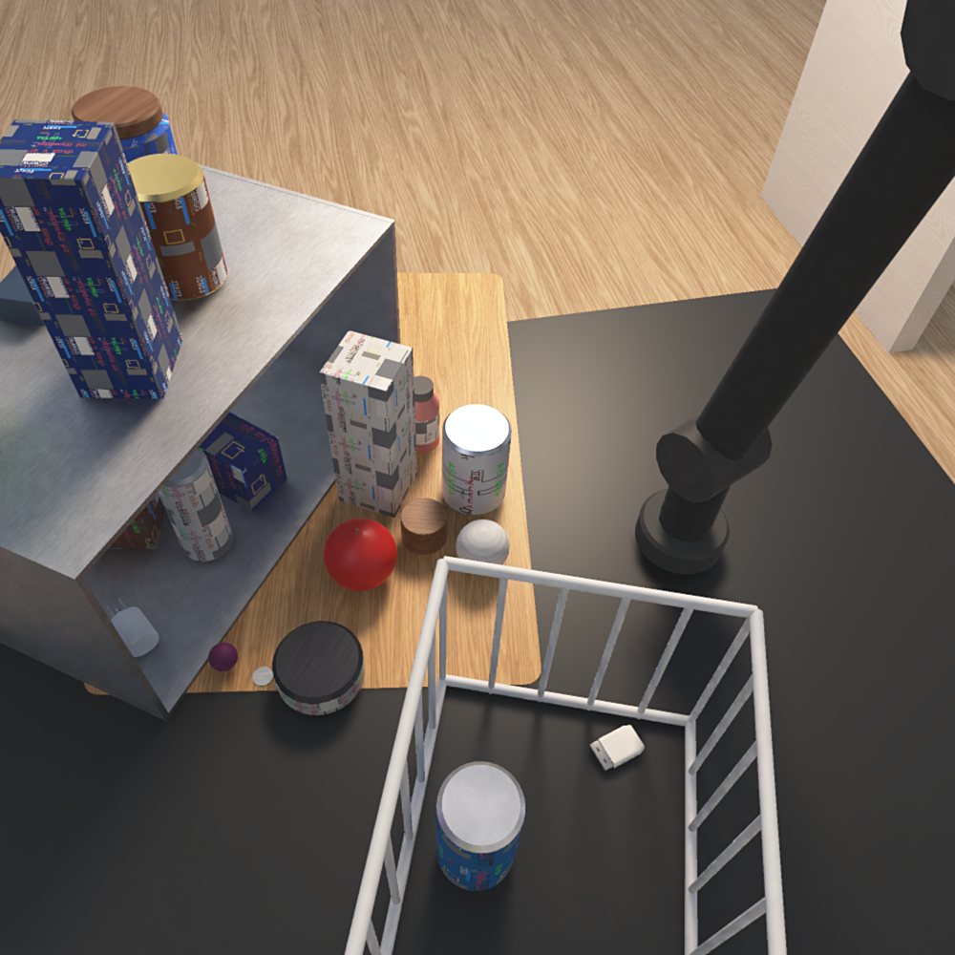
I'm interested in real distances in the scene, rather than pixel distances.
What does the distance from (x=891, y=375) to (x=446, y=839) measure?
7.391 ft

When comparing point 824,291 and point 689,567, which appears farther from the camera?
point 689,567

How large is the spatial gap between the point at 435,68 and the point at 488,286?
281.3 centimetres

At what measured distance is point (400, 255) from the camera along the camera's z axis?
2.668 m

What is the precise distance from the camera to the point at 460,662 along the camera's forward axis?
801mm

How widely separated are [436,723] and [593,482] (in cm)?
34.9

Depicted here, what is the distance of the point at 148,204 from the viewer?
2.213 feet

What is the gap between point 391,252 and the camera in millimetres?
879

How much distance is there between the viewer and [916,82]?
465 millimetres

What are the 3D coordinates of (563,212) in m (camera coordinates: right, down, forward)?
(0.306, -0.939, 2.865)

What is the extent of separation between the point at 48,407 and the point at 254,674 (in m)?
0.307

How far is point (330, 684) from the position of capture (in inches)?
29.30

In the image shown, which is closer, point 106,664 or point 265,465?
point 106,664

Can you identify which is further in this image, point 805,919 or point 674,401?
point 674,401

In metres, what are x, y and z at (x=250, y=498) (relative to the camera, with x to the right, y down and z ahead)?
(-0.248, 0.023, 0.883)

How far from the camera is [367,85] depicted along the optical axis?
3418 mm

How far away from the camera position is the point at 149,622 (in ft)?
2.657
